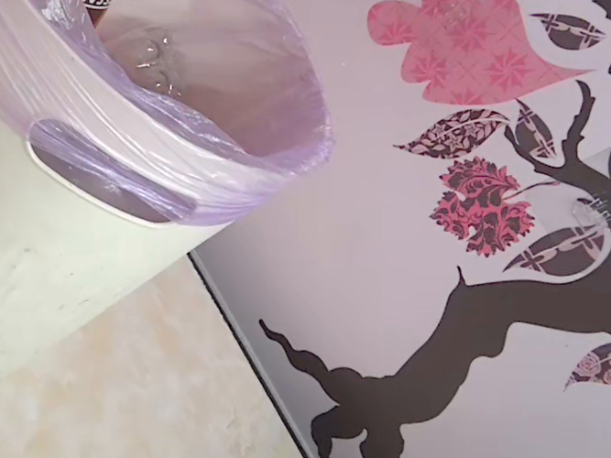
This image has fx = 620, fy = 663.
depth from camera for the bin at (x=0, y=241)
28.8 cm
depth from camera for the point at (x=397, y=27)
64.7 cm
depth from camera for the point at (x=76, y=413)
49.0 cm
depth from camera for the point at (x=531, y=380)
66.2 cm
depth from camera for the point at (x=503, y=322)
66.2 cm
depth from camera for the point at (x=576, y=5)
58.8 cm
